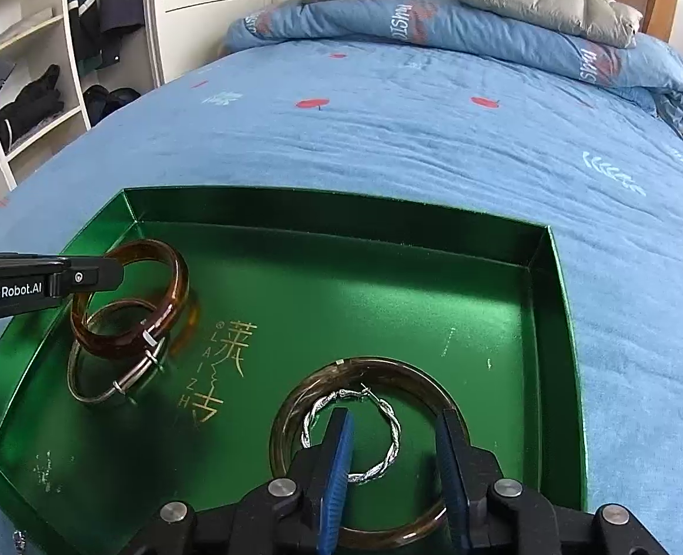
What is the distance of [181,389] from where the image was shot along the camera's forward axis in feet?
0.503

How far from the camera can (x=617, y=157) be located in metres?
0.368

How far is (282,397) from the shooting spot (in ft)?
0.487

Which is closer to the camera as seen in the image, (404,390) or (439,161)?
(404,390)

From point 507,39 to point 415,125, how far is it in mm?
727

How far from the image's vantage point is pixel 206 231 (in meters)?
0.235

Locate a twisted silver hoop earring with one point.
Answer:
(392, 447)

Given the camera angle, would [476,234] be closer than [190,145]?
Yes

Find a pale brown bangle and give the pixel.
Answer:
[421, 377]

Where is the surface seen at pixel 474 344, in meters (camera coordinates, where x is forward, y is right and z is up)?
(0.161, 0.063, -0.031)

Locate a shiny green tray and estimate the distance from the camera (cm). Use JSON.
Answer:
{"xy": [539, 300], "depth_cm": 16.6}

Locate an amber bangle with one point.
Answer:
(174, 277)

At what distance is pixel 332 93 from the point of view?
482 millimetres

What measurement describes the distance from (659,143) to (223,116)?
30.99 inches

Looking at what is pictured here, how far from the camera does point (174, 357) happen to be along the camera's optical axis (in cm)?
16.7

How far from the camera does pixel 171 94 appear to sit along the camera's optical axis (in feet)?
2.080

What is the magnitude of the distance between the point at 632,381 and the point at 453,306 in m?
0.109

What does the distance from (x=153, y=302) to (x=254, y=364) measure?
0.263ft

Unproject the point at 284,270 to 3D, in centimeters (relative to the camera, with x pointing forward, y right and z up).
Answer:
(20.3, -3.2, 0.4)

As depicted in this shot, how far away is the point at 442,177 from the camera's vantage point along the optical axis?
0.956 feet

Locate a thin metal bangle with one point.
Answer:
(92,388)

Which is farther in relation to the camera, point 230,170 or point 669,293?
point 230,170
